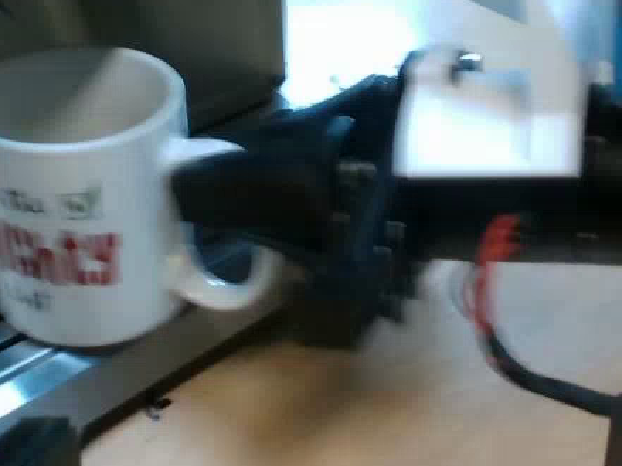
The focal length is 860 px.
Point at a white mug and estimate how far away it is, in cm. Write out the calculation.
Position in the image: (88, 254)
Opposite edges: (72, 48), (151, 328)
Span in the image = sqrt((151 - 72)**2 + (328 - 48)**2) = 291 px
Actual span ~ 11.6 cm
Distance = focal length * actual span / span in the image = 860 * 11.6 / 291 = 34.3 cm
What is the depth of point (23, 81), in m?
0.335
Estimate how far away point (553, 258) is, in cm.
26.0
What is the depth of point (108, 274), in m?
0.325
